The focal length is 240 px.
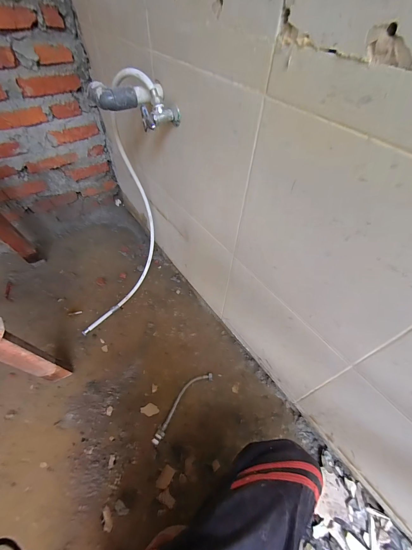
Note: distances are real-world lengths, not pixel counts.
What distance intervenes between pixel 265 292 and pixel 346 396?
0.264 metres

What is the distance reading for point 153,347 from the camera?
2.711 ft

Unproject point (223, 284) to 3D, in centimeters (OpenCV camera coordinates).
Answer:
(5.1, 2.6, 70.3)

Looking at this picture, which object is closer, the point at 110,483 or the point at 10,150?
the point at 110,483

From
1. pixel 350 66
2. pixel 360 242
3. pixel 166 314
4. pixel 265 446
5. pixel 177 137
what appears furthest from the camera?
pixel 166 314

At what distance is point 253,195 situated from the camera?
450mm

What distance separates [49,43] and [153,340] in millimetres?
1005

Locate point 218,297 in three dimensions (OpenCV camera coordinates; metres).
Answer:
(0.040, 0.071, 0.778)

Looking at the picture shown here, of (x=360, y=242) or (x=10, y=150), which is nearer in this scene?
(x=360, y=242)

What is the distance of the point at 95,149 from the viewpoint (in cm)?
101.6

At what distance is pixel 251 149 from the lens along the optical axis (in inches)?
15.75

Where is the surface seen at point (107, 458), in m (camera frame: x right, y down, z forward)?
(-0.257, 0.477, 0.624)

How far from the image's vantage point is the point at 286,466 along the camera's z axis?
0.456 m

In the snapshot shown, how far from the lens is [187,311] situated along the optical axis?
914mm

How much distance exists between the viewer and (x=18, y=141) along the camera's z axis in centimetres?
83.9

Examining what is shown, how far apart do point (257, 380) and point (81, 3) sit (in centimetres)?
117.3

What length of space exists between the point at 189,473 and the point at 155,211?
0.817 m

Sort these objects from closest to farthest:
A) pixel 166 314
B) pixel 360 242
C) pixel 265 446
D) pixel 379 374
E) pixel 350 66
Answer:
pixel 350 66
pixel 360 242
pixel 379 374
pixel 265 446
pixel 166 314

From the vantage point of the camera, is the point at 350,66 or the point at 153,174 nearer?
the point at 350,66

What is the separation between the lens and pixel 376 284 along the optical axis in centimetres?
33.0

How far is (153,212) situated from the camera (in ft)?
3.022

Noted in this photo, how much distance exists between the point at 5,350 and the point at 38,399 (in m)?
0.252

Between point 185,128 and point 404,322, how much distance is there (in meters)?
0.536
